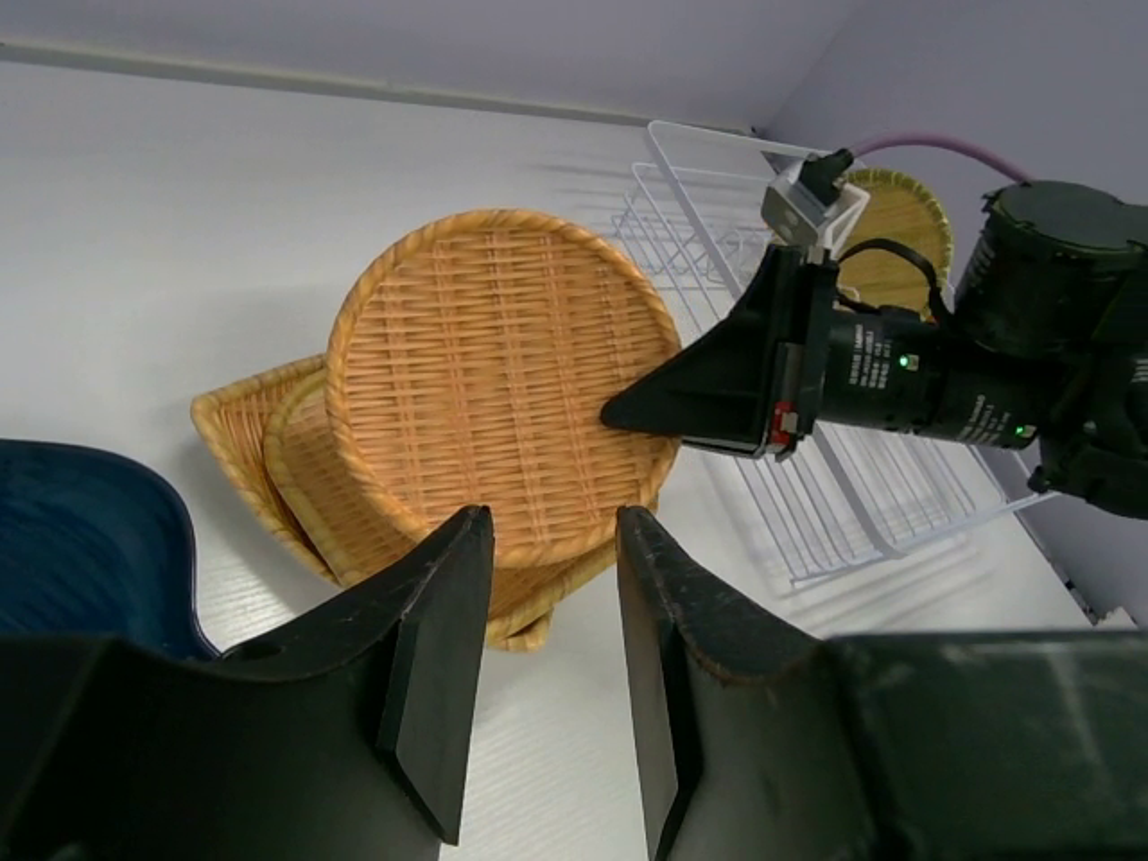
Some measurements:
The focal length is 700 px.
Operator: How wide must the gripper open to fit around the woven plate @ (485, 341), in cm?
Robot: 14.2 centimetres.
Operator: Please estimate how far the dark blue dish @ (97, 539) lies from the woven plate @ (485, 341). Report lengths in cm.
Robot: 21.0 centimetres.
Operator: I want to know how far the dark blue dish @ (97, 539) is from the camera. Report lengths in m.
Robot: 0.335 metres.
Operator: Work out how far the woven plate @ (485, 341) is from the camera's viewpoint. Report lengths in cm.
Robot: 34.7 centimetres.
